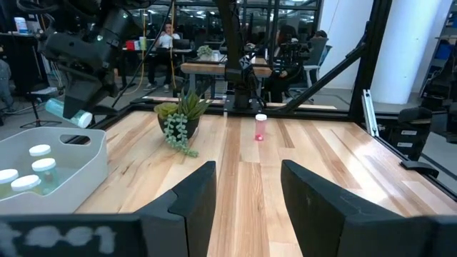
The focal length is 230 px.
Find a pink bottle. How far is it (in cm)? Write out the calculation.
Position in the image: (260, 117)
Edges: (260, 140), (261, 114)
Size in the image = √((261 − 260)² + (140 − 114)²) = 26 px
Real size ≈ 6.6 cm
Distance from the camera = focal length × real size / size in the image = 230 × 6.6 / 26 = 58.4 cm
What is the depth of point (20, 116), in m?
2.825
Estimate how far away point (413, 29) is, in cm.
324.4
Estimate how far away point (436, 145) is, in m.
2.525
